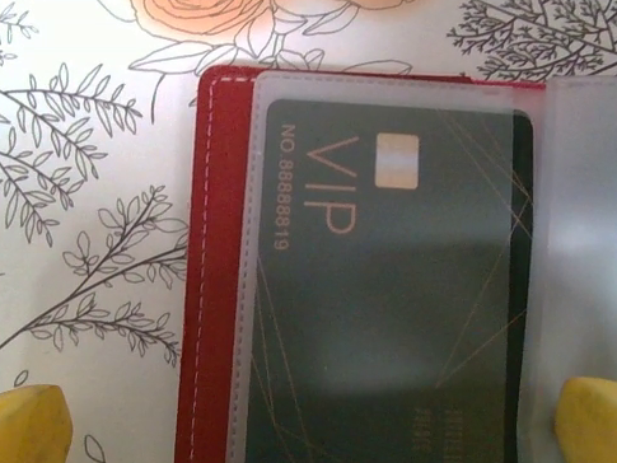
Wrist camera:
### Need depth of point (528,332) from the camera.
9.8 cm

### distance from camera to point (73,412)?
10.4 cm

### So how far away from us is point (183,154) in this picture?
11.1 cm

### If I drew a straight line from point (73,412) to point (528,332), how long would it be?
9.5 cm

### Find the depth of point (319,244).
9.8 cm

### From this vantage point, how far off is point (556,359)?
9.6 cm

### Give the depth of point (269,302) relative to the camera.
9.9 cm

